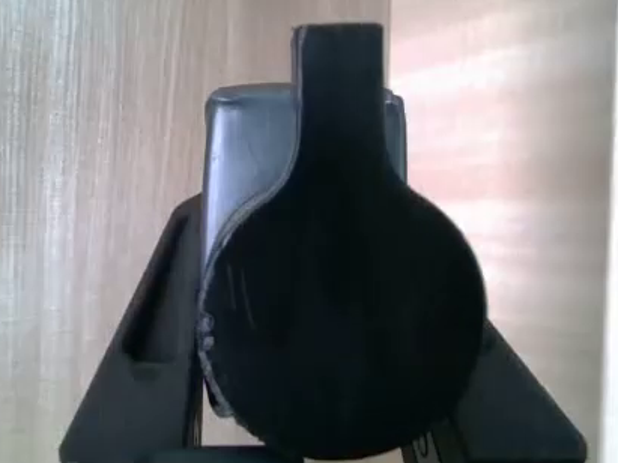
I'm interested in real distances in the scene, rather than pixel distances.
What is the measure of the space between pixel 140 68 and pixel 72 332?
0.188m

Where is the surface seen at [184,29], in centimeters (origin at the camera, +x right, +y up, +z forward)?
(-9.4, 15.2, 36.1)

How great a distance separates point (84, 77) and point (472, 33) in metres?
0.371

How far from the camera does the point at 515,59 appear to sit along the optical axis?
46.9cm

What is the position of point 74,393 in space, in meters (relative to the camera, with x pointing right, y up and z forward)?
(-0.155, -0.108, 0.305)

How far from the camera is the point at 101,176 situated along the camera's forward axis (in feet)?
1.031

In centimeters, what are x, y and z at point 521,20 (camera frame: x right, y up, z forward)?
(18.7, 18.8, 46.7)

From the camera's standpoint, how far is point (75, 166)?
30.1cm

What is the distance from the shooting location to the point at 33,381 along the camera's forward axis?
285 mm

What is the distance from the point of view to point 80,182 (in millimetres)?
304

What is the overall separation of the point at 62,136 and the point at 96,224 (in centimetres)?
6.1

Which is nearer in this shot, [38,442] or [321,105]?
[321,105]

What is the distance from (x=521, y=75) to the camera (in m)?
0.463

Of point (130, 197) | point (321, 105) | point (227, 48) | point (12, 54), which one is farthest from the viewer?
point (227, 48)

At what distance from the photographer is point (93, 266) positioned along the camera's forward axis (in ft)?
1.026

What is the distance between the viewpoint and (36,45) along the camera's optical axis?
279 mm

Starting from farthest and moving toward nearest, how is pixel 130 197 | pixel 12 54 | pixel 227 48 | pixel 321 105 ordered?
pixel 227 48
pixel 130 197
pixel 12 54
pixel 321 105

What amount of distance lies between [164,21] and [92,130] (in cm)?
10.1

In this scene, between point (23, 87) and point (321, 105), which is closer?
point (321, 105)

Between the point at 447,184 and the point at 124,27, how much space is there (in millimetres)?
332

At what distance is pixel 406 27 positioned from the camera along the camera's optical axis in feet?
1.787

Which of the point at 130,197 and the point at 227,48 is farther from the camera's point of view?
the point at 227,48

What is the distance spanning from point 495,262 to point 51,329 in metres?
0.364
